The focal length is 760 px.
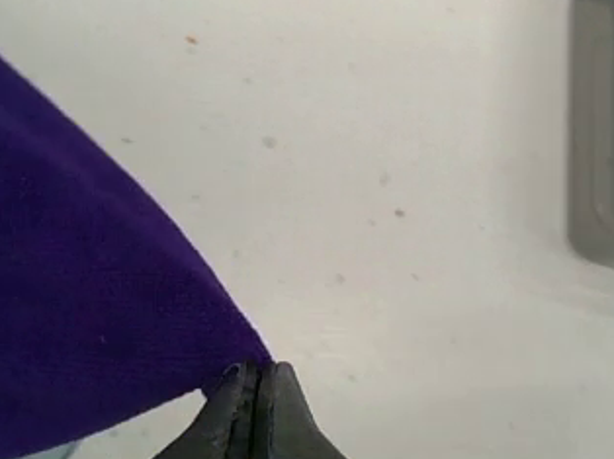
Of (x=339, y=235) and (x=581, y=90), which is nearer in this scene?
(x=339, y=235)

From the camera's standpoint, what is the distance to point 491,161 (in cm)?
59.7

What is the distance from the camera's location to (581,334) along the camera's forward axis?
23.34 inches

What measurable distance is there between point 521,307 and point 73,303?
45.5 centimetres

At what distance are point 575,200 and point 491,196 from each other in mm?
77

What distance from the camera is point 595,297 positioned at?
0.607 meters

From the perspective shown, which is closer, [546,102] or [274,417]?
[274,417]

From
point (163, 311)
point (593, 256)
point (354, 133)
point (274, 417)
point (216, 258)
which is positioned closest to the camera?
point (274, 417)

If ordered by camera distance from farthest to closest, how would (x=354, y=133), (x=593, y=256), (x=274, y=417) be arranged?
1. (x=593, y=256)
2. (x=354, y=133)
3. (x=274, y=417)

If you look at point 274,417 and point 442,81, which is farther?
point 442,81

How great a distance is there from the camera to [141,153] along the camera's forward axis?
48.8 centimetres

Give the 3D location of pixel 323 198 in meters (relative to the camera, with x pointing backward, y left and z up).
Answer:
(-0.532, -0.012, 0.022)

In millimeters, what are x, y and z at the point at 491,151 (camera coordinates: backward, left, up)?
(-599, -145, 61)

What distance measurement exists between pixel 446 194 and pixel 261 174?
147 millimetres

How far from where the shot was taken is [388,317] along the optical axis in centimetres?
53.1

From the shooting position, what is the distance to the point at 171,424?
1.499 feet

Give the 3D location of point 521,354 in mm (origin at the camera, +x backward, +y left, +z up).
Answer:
(-567, -160, -93)

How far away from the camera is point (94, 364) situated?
6.80 inches

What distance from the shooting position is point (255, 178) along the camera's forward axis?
0.515m

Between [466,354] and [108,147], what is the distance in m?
0.287

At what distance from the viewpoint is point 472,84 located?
607 mm

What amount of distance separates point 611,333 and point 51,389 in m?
0.528

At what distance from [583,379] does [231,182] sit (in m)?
0.311
